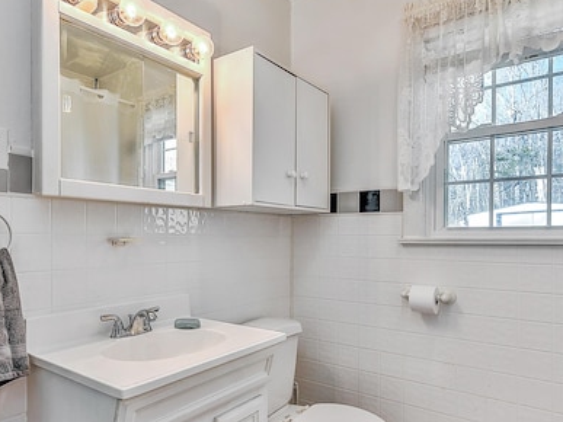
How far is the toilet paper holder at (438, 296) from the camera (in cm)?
186.2
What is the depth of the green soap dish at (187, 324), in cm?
157.6
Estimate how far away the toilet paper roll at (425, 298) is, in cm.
186.3
